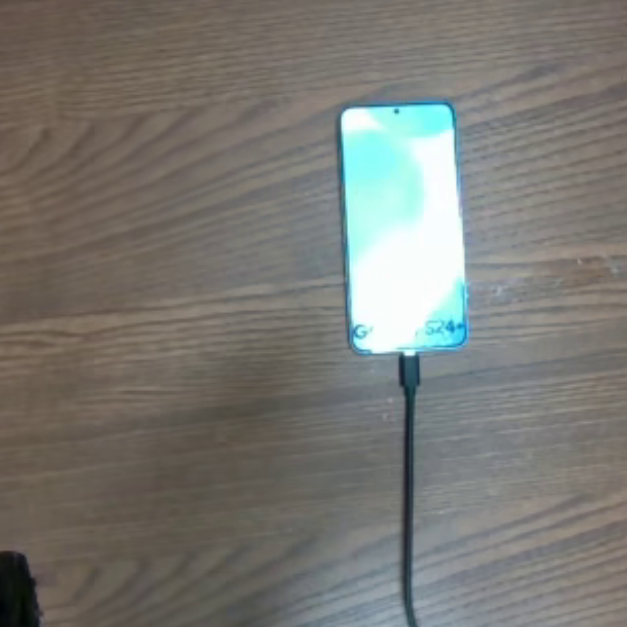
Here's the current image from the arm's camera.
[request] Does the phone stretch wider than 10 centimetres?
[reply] No
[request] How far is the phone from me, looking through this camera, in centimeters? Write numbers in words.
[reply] Forty-three centimetres
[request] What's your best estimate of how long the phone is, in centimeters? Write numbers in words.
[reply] Sixteen centimetres
